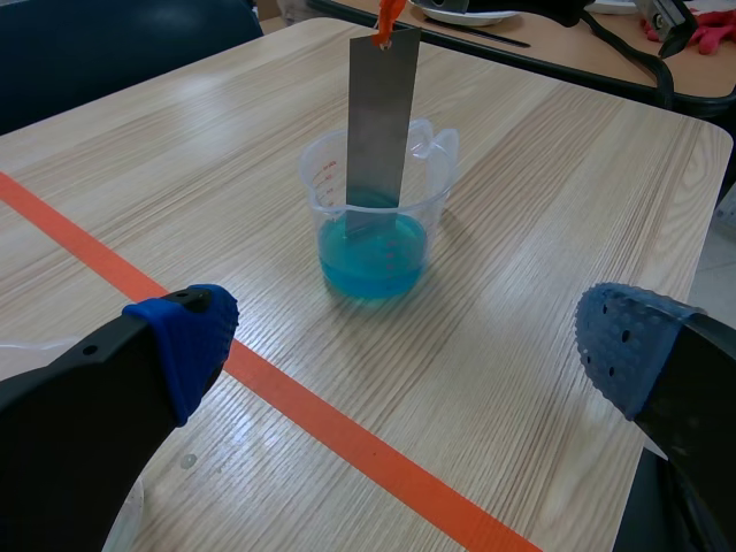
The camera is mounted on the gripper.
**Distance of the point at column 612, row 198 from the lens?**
39.5 centimetres

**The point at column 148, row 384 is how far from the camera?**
8.3 centimetres

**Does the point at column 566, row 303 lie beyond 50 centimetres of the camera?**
no

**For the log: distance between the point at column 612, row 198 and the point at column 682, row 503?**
26.0 centimetres

